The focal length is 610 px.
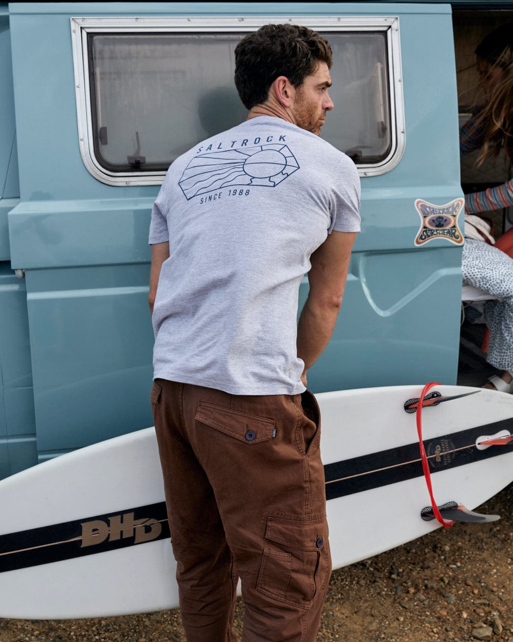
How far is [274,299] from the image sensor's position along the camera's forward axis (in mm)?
1382

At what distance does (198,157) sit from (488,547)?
2.03 meters

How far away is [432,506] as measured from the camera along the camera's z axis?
2.13m

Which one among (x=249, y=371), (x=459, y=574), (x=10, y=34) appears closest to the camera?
(x=249, y=371)

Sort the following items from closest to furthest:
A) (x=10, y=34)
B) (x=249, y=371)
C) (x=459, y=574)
(x=249, y=371) < (x=10, y=34) < (x=459, y=574)

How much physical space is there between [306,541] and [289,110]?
105cm

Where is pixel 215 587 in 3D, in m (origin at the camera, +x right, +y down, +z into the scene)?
(-0.11, 0.74, 1.70)

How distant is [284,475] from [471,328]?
2103 mm

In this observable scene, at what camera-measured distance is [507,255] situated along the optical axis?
246 centimetres

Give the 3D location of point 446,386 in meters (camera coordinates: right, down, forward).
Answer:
(0.65, 0.23, 2.10)

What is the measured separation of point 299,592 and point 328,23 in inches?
65.4

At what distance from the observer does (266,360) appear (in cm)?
137

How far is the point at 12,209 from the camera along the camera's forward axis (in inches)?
71.6

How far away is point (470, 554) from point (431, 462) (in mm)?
656

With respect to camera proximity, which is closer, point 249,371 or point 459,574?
point 249,371

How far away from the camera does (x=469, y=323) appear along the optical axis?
124 inches

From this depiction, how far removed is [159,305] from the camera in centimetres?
147

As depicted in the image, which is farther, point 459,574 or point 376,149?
point 459,574

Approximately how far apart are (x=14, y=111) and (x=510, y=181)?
1959mm

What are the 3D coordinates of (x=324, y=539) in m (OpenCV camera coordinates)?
(0.16, 0.52, 1.46)

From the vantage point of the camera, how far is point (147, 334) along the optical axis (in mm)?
1950

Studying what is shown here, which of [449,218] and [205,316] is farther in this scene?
[449,218]

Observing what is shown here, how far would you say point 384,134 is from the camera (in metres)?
2.00
